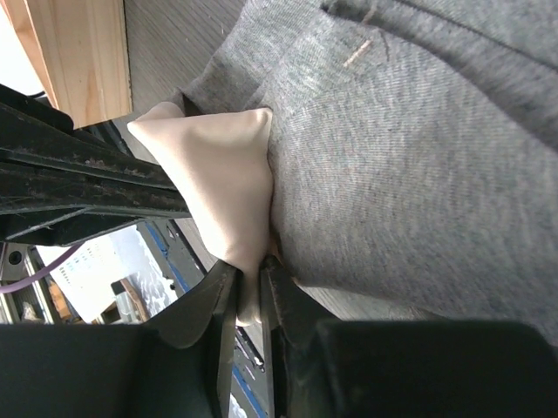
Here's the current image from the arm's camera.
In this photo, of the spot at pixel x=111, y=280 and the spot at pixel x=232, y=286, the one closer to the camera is the spot at pixel x=232, y=286.
